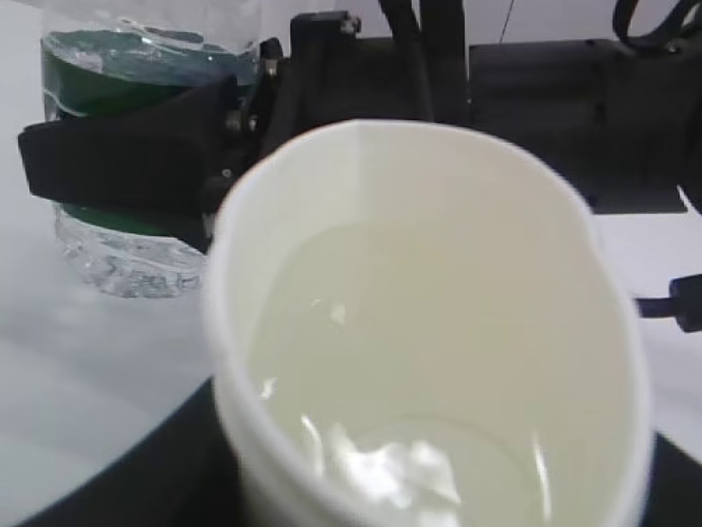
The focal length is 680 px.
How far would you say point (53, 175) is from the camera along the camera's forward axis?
8.05 inches

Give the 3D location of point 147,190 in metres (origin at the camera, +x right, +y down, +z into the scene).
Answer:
(-0.057, -0.021, 0.198)

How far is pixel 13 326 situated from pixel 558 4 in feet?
4.829

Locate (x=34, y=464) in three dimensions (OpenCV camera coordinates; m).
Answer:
(-0.095, 0.060, 0.220)

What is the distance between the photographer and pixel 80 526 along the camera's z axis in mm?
66

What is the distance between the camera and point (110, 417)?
0.240 m

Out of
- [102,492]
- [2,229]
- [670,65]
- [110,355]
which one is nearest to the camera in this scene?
[102,492]

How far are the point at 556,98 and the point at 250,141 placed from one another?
0.297ft

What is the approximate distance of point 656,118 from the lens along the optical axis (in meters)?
0.194

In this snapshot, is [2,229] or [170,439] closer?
[170,439]

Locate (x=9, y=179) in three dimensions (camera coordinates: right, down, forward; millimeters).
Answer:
(-166, -41, 346)

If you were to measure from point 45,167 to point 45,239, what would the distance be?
11.8 cm

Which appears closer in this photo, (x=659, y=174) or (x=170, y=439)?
(x=170, y=439)

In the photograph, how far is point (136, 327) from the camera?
0.909ft

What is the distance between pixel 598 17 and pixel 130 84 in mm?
1519

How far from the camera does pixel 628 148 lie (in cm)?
19.8

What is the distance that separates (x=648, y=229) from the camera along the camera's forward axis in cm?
42.9

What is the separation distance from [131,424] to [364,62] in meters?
0.141

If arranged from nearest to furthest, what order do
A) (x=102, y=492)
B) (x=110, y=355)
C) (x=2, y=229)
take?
(x=102, y=492) < (x=110, y=355) < (x=2, y=229)

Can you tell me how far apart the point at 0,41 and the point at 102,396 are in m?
0.347

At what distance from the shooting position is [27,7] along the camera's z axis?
1.813ft

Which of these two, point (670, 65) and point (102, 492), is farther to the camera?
point (670, 65)

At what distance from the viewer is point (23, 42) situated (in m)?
0.490
